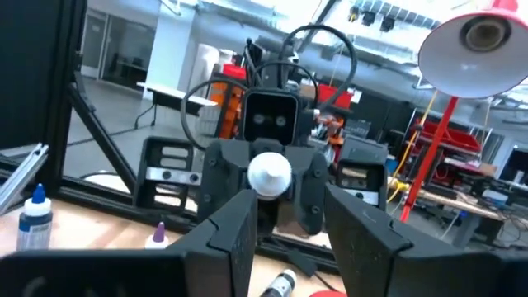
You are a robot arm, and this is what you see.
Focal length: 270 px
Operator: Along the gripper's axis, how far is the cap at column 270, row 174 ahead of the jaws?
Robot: approx. 0.012 meters
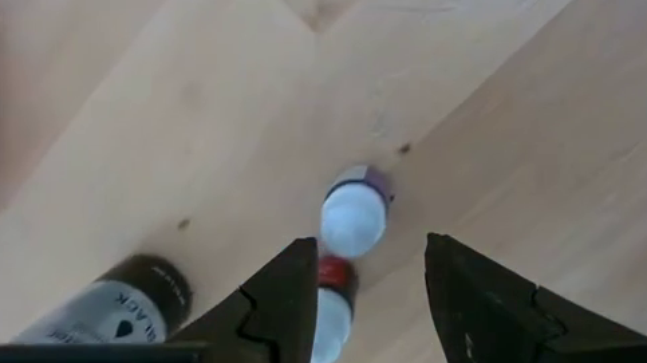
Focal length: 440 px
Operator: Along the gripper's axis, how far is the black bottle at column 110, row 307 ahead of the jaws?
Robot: approx. 0.012 meters
